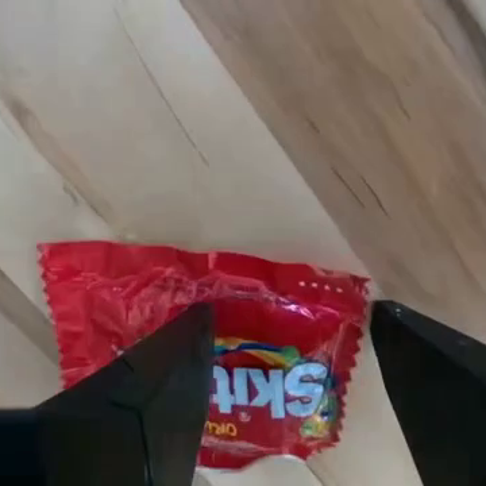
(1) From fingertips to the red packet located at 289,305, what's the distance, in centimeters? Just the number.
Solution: 0.9
